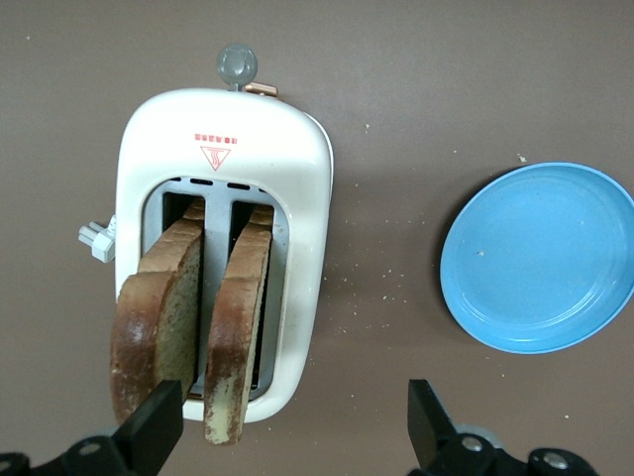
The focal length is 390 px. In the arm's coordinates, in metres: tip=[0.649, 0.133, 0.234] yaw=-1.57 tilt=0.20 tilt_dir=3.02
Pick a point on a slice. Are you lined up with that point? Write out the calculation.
Slice: at (232, 341)
Spot straight below the gripper: (307, 304)
Offset right in the image ≈ -0.028 m
Offset up in the image ≈ 0.018 m (measured parallel to the ground, though from here the point appears below the landing spot)
Image right, in the arm's axes = (cos(yaw), sin(yaw)) = (cos(-1.57), sin(-1.57)) = (0.001, -1.000)
Image up, in the arm's axes = (-sin(yaw), cos(yaw)) = (1.000, 0.001)
Move = offset right · image right + offset up · image up = -0.028 · (0.001, -1.000) + 0.018 · (1.000, 0.001) = (0.018, 0.028) m
Goal = tip + move = (0.649, 0.133) + (0.018, 0.028) = (0.667, 0.161) m
Length of the move = √(0.018² + 0.028²) = 0.033 m
Lined up (within 0.02 m)? 0.033 ≥ 0.02, so no
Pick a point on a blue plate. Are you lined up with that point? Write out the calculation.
Blue plate: at (538, 258)
Spot straight below the gripper: (307, 304)
Offset right in the image ≈ 0.229 m
Offset up in the image ≈ -0.024 m (measured parallel to the ground, though from here the point appears above the landing spot)
Image right, in the arm's axes = (cos(yaw), sin(yaw)) = (cos(-1.57), sin(-1.57)) = (0.001, -1.000)
Image up, in the arm's axes = (-sin(yaw), cos(yaw)) = (1.000, 0.001)
Move = offset right · image right + offset up · image up = 0.229 · (0.001, -1.000) + (-0.024) · (1.000, 0.001) = (-0.024, -0.229) m
Goal = tip + move = (0.649, 0.133) + (-0.024, -0.229) = (0.625, -0.096) m
Length of the move = √((-0.024)² + (-0.229)²) = 0.230 m
Lined up (within 0.02 m)? 0.230 ≥ 0.02, so no
